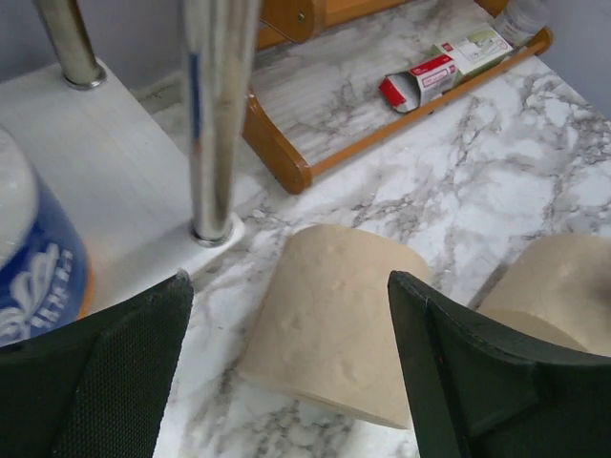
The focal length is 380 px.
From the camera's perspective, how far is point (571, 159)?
0.487 m

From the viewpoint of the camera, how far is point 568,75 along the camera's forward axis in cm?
57.0

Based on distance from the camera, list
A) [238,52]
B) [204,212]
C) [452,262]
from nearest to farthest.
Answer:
[238,52]
[204,212]
[452,262]

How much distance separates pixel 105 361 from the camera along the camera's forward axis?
84 millimetres

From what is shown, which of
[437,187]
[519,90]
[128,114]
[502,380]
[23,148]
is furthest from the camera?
[519,90]

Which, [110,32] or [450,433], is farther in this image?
[110,32]

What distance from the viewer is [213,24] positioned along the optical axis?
0.111m

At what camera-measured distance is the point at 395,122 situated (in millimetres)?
392

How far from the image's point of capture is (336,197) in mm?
375

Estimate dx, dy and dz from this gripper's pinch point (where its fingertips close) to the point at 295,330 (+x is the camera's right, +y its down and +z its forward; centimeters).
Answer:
(-0.1, 3.9, 7.2)

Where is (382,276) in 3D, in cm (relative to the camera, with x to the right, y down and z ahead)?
(4.6, 2.7, 23.6)

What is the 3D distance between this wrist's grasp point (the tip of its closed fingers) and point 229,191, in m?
0.076

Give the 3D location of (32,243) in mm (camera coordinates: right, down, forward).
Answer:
(-107, 4, 143)

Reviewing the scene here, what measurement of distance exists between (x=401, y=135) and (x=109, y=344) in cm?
40.1

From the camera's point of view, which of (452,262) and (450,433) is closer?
(450,433)

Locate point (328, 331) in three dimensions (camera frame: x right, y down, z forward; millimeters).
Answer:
(12, 57, 217)

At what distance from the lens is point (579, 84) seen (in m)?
0.566

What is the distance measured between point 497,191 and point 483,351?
1.350 feet

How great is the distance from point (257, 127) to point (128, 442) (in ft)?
0.962

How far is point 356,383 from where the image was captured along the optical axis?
206mm

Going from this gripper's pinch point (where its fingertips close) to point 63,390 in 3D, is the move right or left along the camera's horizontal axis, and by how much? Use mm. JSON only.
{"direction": "left", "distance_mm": 39}

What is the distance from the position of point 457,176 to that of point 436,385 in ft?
1.215

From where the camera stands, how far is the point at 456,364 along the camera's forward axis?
0.085 m

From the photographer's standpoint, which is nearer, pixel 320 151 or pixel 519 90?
pixel 320 151

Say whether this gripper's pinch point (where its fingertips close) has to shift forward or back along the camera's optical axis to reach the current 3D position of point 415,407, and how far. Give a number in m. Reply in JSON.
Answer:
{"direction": "back", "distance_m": 0.033}

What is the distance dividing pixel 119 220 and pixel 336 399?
17.8 centimetres

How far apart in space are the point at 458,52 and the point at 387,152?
0.170 meters
